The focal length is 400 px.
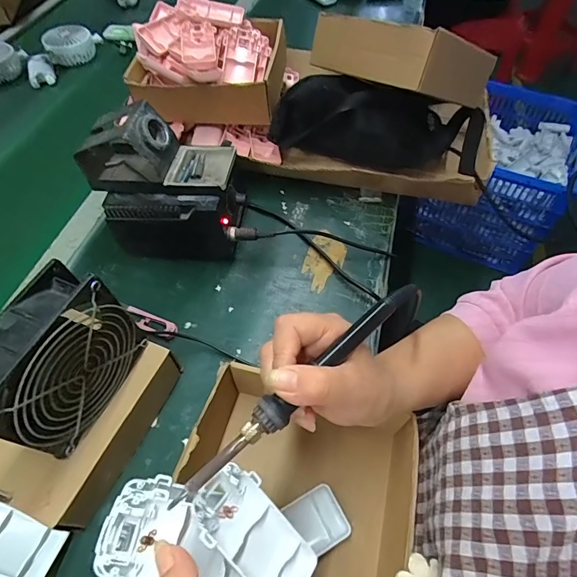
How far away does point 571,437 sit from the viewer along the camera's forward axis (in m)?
0.215

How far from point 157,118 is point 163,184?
2.72 inches

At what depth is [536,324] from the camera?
10.00 inches

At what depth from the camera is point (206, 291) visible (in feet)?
1.617

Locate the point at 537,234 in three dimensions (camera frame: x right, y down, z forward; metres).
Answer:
(0.777, -0.171, 1.213)

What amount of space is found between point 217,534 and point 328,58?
59.4 cm

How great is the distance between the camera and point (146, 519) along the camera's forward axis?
0.259 metres

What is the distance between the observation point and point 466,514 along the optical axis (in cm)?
25.2

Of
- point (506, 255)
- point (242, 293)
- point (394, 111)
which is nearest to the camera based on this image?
point (242, 293)

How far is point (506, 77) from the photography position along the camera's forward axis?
183.9 centimetres

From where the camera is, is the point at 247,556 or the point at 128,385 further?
the point at 128,385

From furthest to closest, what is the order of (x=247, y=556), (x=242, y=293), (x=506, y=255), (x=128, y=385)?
(x=506, y=255), (x=242, y=293), (x=128, y=385), (x=247, y=556)

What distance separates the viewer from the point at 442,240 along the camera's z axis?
1.393 m

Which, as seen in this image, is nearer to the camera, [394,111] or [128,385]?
[128,385]

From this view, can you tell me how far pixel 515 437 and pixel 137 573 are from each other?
0.801 feet

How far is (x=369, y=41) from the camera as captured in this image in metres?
0.502

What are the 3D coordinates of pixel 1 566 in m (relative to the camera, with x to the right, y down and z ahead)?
(-0.224, 0.218, 0.321)

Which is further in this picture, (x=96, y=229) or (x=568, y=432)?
(x=96, y=229)

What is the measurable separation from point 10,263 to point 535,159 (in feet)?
4.635

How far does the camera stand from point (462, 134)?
650 mm

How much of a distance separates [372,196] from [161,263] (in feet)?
1.012

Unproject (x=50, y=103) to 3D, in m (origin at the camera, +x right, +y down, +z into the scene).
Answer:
(-0.435, -0.339, 0.739)

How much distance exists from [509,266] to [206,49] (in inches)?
47.92
